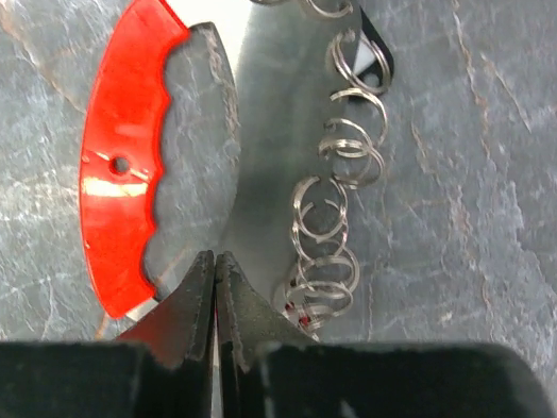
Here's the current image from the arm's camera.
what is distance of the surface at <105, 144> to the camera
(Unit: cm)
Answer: The camera is 15.5 centimetres from the surface at <105, 144>.
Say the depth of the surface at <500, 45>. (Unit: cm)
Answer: Its depth is about 17.6 centimetres.
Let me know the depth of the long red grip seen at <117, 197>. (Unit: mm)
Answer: 160 millimetres from the camera.
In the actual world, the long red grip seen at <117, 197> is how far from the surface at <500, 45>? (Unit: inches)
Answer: Roughly 5.9 inches in a straight line.
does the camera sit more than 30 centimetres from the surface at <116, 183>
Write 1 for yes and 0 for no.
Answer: 0
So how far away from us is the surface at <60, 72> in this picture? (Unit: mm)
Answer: It's about 149 millimetres away.
